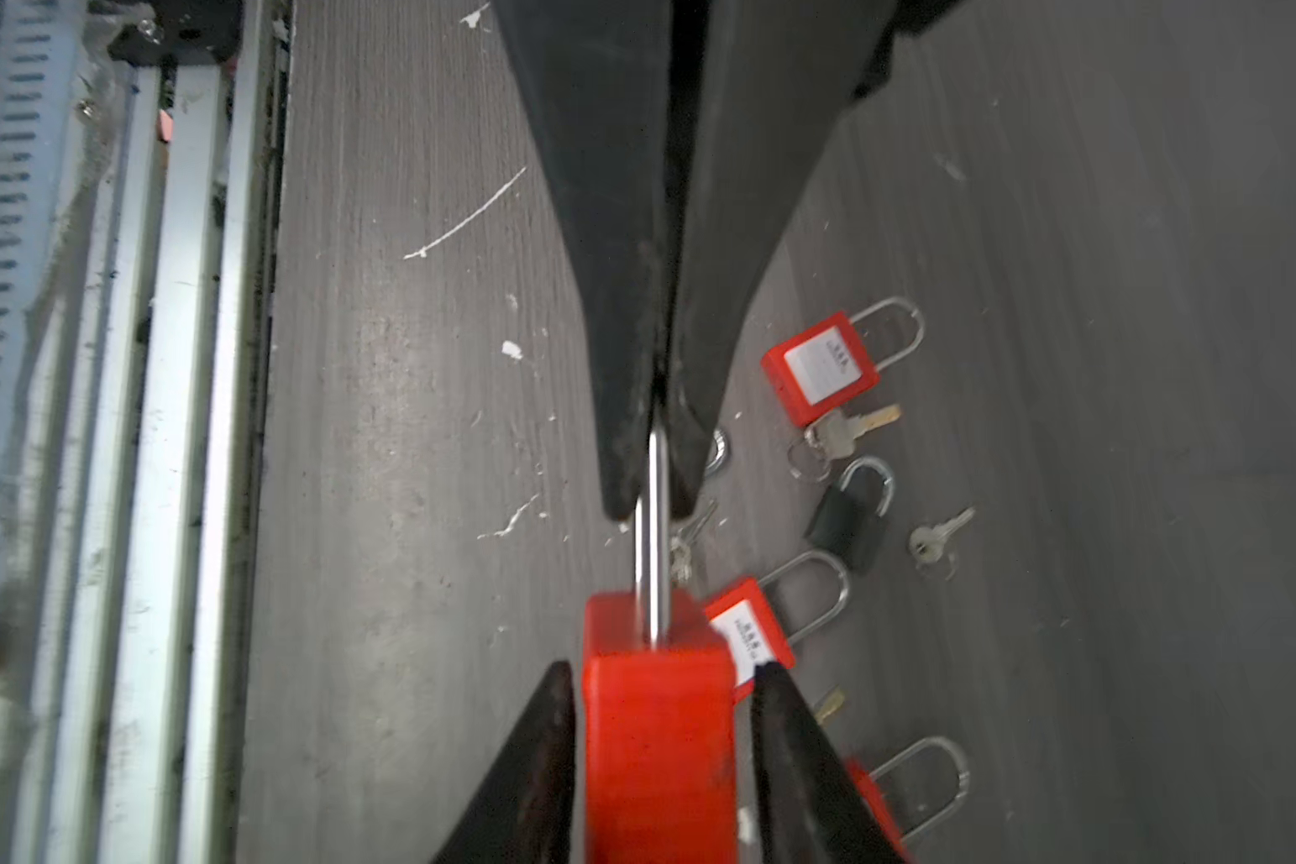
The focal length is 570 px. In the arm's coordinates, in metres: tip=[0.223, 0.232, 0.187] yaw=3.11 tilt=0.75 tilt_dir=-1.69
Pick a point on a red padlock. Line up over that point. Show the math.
Red padlock: pixel (656, 728)
Going straight down, the gripper lands at: (662, 686)
Gap right in the picture: about -0.002 m
Gap up in the picture: about -0.002 m
Picture right, in the arm's axes = (cos(yaw), sin(yaw)) = (cos(3.11), sin(3.11)) = (-1.000, 0.032)
Picture up, in the arm's axes = (-sin(yaw), cos(yaw)) = (-0.032, -1.000)
Move = gap right * picture right + gap up * picture up = -0.002 * (-1.000, 0.032) + (-0.002) * (-0.032, -1.000) = (0.002, 0.002) m
New position = tip + move = (0.223, 0.232) + (0.002, 0.002) = (0.225, 0.234) m
Distance to move = sqrt(0.002^2 + 0.002^2) = 0.003 m
Already lined up (within 0.02 m)? 0.003 < 0.02, so yes
